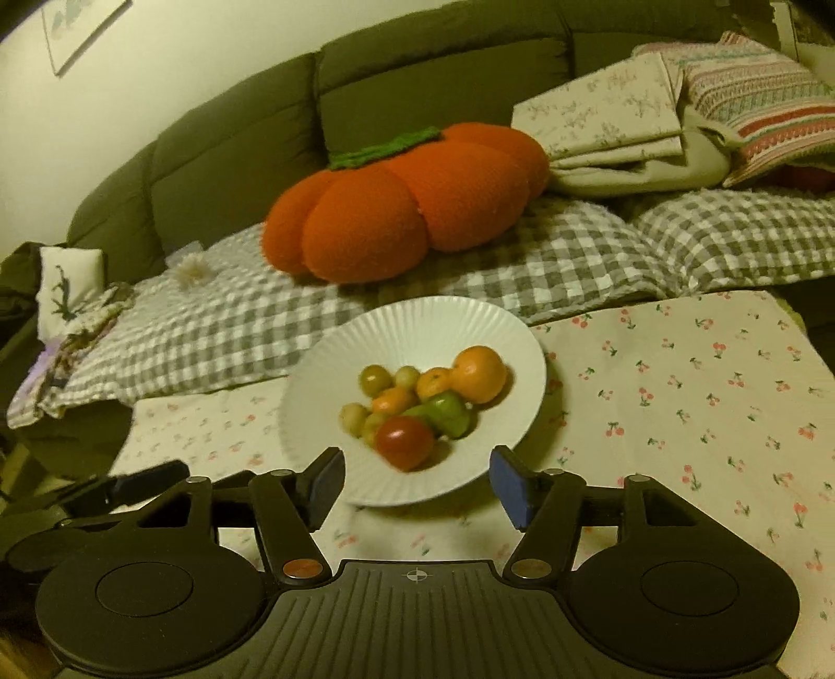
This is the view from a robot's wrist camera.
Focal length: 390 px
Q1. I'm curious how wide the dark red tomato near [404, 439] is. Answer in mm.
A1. Roughly 35 mm.

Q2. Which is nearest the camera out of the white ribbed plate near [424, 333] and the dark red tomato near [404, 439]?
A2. The dark red tomato, it seems.

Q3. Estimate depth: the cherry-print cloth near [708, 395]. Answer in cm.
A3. Around 23.0 cm.

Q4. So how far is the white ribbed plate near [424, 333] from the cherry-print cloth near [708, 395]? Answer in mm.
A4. Around 247 mm.

